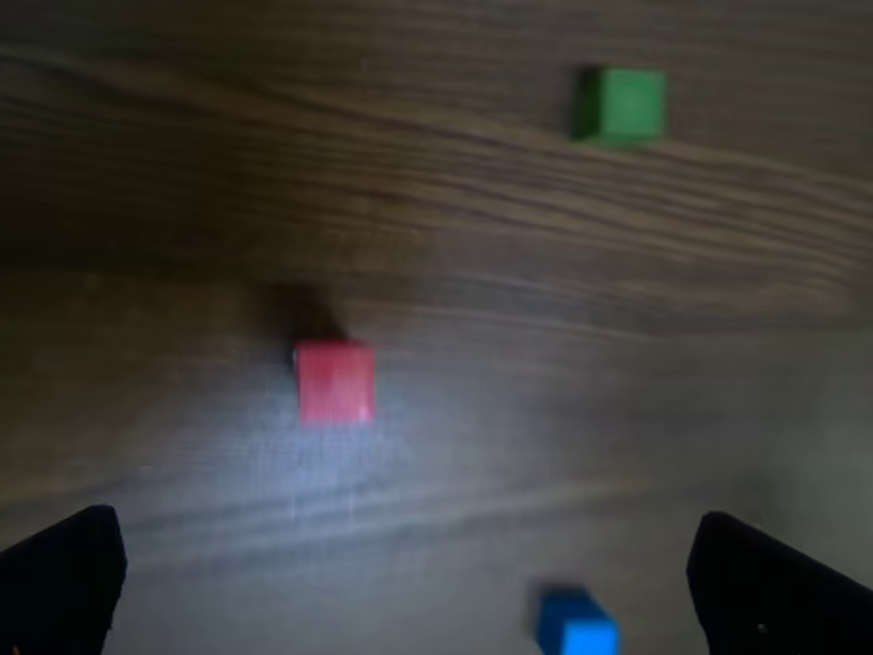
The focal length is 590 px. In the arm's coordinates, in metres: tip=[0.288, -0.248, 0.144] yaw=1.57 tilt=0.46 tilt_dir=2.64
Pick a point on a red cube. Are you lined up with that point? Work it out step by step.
Red cube: at (333, 381)
Where the gripper would land: (332, 411)
Error right in the image: about 0.000 m
Error up in the image: about 0.010 m
Image right, in the arm's axes = (cos(yaw), sin(yaw)) = (cos(1.57), sin(1.57)) = (0.001, 1.000)
Image up, in the arm's axes = (-sin(yaw), cos(yaw)) = (-1.000, 0.001)
Move = error right * image right + error up * image up = 0.000 * (0.001, 1.000) + 0.010 * (-1.000, 0.001) = (-0.010, 0.000) m
New position = tip + move = (0.288, -0.248) + (-0.010, 0.000) = (0.278, -0.248) m
Length of the move = sqrt((-0.010)^2 + 0.000^2) = 0.010 m
Lined up (within 0.02 m)? 0.010 < 0.02, so yes
